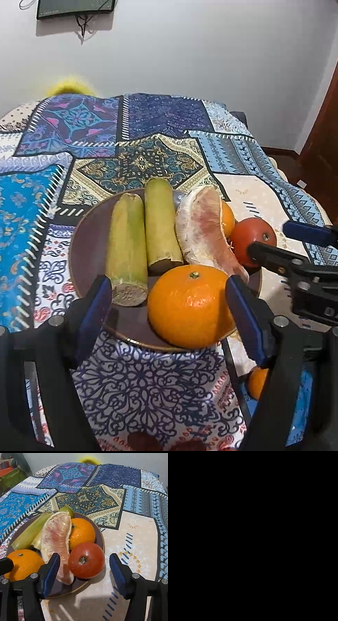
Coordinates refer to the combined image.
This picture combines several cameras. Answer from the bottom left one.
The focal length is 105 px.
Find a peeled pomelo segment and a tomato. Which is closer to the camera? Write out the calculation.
Peeled pomelo segment: pixel (57, 536), depth ≈ 14.7 cm
Tomato: pixel (87, 560), depth ≈ 11.7 cm
Comparison: 11.7 < 14.7
Closer to the camera: tomato
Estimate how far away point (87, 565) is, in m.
0.115
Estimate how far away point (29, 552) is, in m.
0.133
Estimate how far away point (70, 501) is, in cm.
31.6
